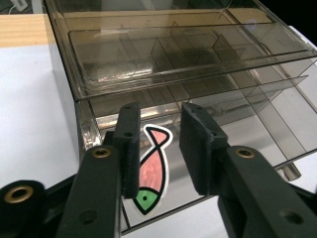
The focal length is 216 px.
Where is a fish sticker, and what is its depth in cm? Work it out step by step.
Pixel: (151, 172)
Opposite edges: (147, 213), (160, 126)
Apparent span = sqrt((160 - 147)**2 + (213 - 126)**2) = 88 px
Real span ~ 5.4 cm
Depth = focal length * real span / apparent span = 216 * 5.4 / 88 = 13.3 cm
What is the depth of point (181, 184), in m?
0.213
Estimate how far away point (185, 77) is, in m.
0.145
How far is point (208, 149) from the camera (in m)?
0.076
